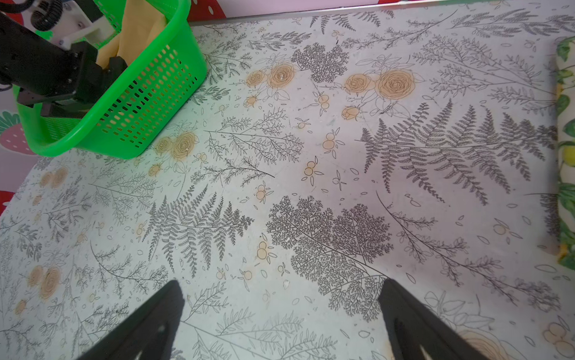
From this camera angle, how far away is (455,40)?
235mm

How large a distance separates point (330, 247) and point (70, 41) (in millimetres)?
359

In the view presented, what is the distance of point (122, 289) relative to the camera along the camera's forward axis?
25.3 centimetres

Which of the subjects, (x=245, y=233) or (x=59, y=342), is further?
(x=59, y=342)

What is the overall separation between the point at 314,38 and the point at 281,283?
30.5 cm

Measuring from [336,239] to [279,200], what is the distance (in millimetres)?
73

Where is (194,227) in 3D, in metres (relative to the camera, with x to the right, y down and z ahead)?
(-0.115, 0.054, 0.252)

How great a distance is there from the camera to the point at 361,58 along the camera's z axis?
0.264m

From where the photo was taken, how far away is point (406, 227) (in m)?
0.190

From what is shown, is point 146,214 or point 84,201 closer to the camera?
point 146,214

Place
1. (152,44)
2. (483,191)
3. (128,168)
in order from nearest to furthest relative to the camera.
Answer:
1. (483,191)
2. (152,44)
3. (128,168)

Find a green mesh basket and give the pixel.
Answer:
(150,91)

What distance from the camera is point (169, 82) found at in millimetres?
288

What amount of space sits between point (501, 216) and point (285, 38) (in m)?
0.325

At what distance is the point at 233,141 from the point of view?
10.98 inches

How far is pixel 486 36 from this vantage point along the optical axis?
0.227m

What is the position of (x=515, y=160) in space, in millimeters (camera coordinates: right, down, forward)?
(197, -15, 184)

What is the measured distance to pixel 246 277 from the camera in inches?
8.48
